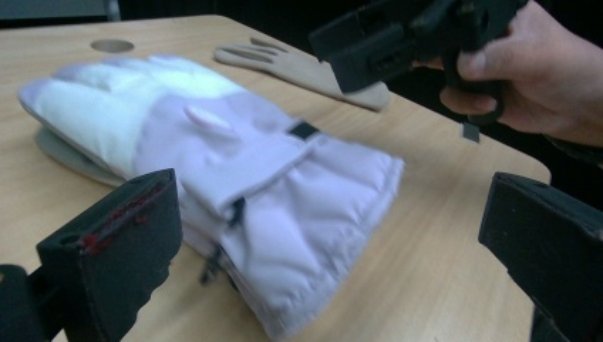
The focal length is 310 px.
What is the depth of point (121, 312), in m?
0.063
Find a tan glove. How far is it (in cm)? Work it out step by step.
Pixel: (262, 56)
Endpoints: (223, 45), (389, 98)
Span in the image = √((389 - 223)² + (98 - 45)²) = 174 px
Physical span ≈ 24.2 cm
Depth = focal length × physical span / span in the image = 310 × 24.2 / 174 = 43.1 cm
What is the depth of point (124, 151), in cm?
16.9
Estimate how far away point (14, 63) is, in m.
0.322
